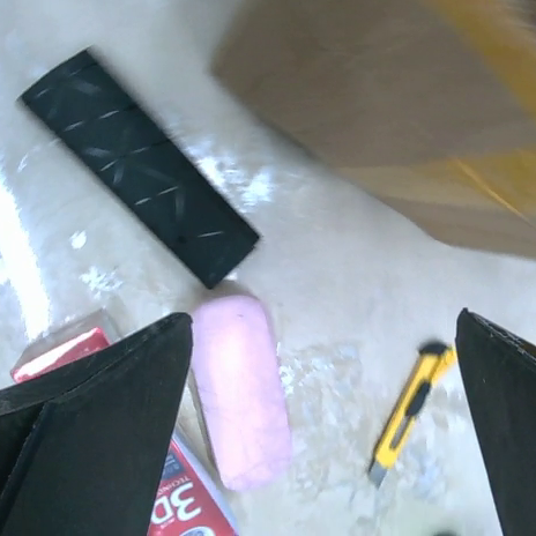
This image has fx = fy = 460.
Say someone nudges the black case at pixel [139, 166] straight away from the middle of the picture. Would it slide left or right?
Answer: left
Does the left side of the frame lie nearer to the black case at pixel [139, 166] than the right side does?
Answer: yes
